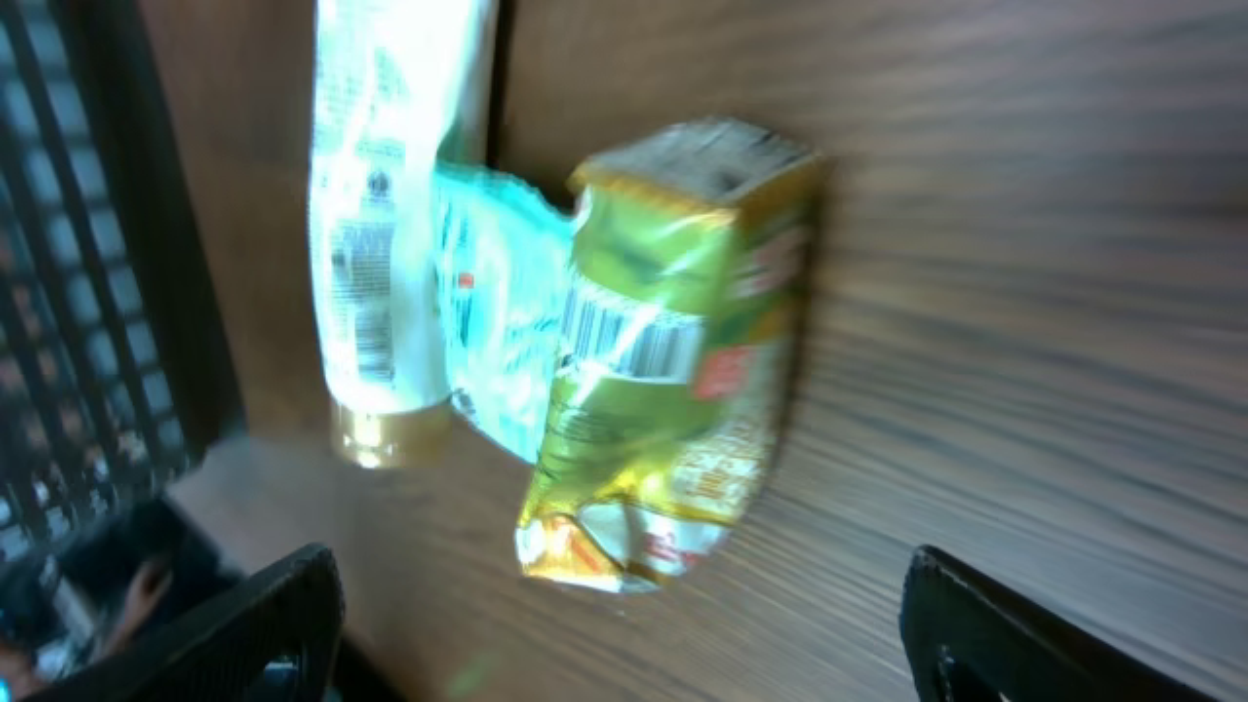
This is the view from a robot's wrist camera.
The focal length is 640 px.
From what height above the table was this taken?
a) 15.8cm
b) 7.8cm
a
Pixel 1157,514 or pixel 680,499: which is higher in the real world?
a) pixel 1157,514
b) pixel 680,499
b
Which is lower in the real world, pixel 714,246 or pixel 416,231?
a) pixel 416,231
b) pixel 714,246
a
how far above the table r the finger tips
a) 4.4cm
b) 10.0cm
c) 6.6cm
b
